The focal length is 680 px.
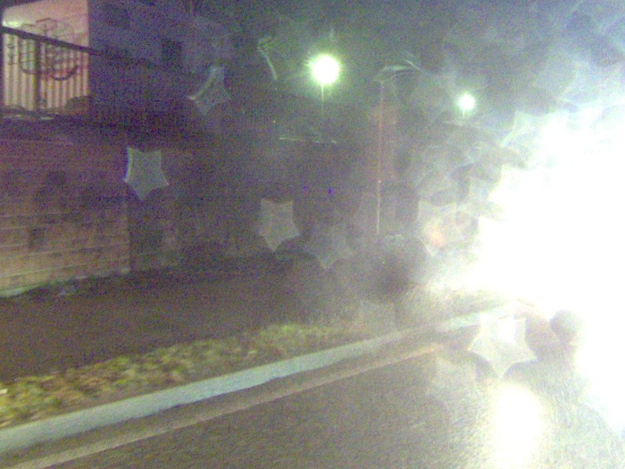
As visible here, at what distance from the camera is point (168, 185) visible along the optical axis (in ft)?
32.1

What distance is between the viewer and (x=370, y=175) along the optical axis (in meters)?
12.2

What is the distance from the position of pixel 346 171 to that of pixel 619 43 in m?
16.9

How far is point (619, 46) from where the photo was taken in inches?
1129

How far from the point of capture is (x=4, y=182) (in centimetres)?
676

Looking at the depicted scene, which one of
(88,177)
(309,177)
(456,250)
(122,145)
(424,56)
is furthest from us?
(424,56)

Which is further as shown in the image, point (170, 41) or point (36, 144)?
point (170, 41)

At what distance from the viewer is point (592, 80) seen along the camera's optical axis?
3090cm

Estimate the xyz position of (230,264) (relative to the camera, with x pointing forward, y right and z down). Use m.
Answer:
(10.29, -1.25, 0.45)

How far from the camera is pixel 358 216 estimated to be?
17.5 metres

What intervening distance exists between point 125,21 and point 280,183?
424 centimetres

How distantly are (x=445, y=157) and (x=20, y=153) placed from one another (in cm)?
2227

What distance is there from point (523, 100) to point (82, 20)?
171 ft

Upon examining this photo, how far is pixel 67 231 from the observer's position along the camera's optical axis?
303 inches

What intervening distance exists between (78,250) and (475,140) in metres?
28.7

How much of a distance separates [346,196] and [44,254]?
33.8 feet

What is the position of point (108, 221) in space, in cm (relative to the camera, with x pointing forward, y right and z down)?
(838, -260, -13)

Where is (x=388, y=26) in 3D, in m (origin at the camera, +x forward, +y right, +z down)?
(64.69, 7.10, -18.94)

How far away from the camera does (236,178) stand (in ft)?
38.4

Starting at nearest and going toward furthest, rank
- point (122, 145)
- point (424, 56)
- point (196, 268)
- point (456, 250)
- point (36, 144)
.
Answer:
1. point (36, 144)
2. point (122, 145)
3. point (196, 268)
4. point (456, 250)
5. point (424, 56)

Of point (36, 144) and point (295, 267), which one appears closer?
point (36, 144)

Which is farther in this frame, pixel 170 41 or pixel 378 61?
pixel 378 61

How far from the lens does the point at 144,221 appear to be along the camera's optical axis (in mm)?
9141
